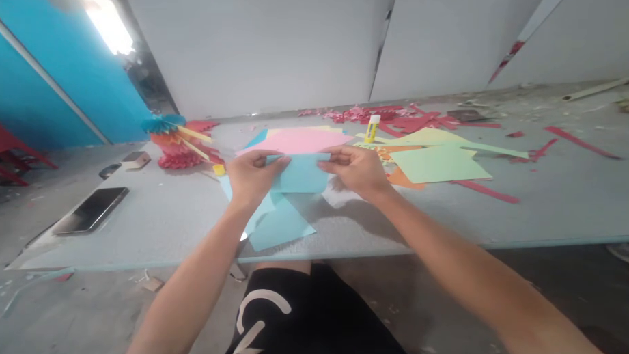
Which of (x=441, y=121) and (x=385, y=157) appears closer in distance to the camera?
(x=385, y=157)

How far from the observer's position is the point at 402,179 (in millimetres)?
502

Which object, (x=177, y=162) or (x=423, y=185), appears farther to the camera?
(x=177, y=162)

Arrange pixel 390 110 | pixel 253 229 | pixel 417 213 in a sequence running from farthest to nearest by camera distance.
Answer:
pixel 390 110
pixel 253 229
pixel 417 213

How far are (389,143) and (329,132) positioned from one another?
0.678ft

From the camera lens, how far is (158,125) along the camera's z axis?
0.513 meters

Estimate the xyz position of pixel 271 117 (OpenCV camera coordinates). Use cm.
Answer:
(-18.1, -32.0, 92.5)

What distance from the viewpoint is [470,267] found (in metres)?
0.279

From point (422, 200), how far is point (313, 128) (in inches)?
20.16

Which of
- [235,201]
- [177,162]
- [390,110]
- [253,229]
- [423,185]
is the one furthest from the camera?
[390,110]

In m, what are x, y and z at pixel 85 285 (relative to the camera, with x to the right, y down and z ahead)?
(-1.279, 0.804, 0.919)

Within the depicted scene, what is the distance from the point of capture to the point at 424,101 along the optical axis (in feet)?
3.429

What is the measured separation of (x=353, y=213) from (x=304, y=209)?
87 millimetres

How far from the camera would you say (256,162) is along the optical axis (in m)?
0.340

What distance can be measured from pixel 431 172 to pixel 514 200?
0.141 m

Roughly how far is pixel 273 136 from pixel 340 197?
0.428 m

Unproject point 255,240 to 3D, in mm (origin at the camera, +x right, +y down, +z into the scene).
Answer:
(-94, 135, 329)

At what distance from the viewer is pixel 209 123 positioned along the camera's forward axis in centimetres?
88.7

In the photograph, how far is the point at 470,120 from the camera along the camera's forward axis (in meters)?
0.835

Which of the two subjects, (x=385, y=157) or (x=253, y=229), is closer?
(x=253, y=229)

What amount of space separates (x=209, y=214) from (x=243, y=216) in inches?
5.44

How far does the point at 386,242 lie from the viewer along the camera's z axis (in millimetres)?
342

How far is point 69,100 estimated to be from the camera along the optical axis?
2441 mm
